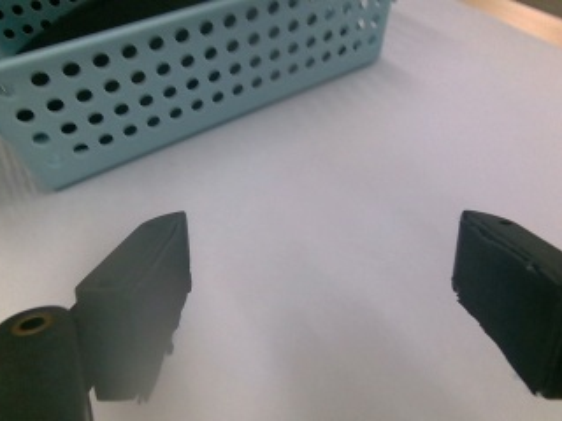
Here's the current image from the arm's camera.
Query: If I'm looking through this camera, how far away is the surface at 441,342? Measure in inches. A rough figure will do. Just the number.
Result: 7
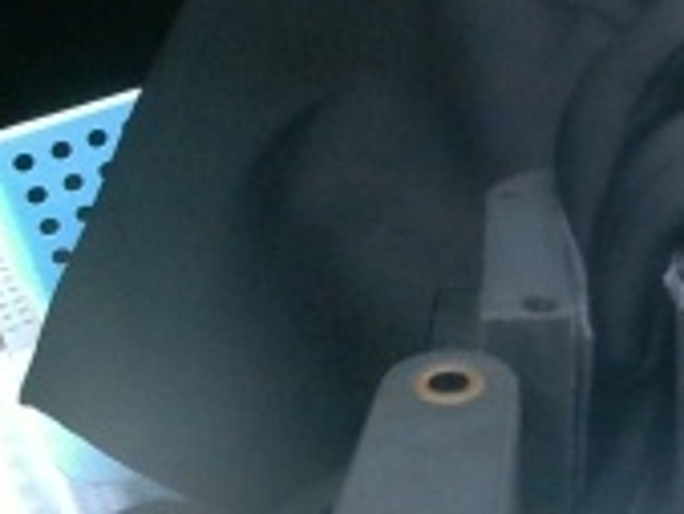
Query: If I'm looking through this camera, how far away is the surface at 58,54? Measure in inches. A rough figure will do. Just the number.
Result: 44
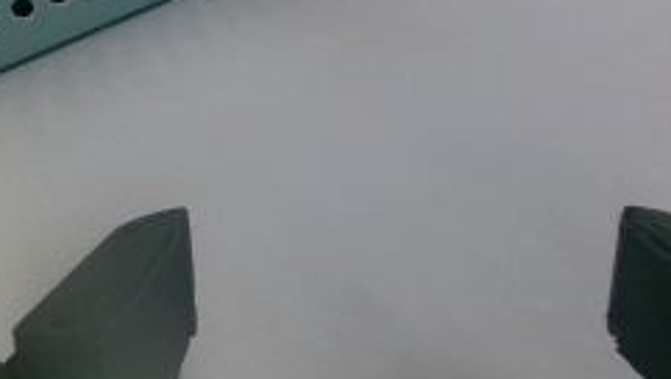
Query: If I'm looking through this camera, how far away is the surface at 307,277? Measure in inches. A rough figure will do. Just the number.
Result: 7
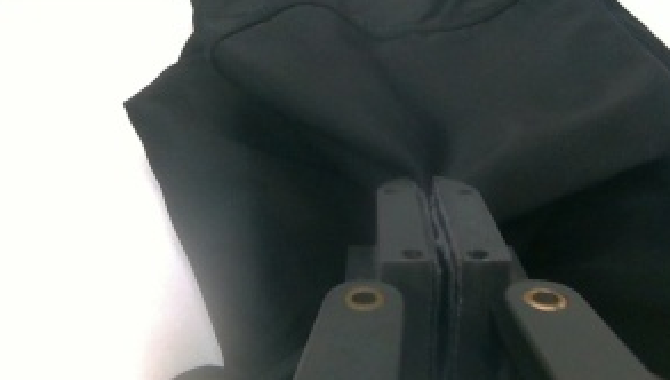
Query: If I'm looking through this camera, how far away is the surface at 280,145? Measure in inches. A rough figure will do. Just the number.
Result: 7
